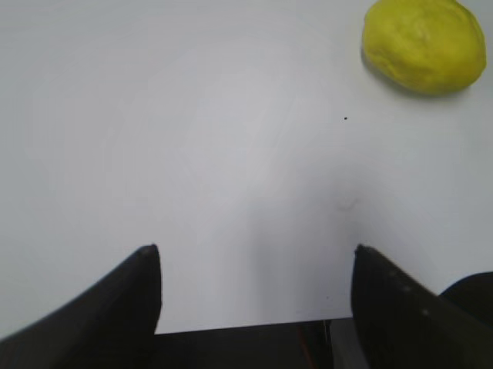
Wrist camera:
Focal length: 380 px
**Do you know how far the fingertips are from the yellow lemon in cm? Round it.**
20

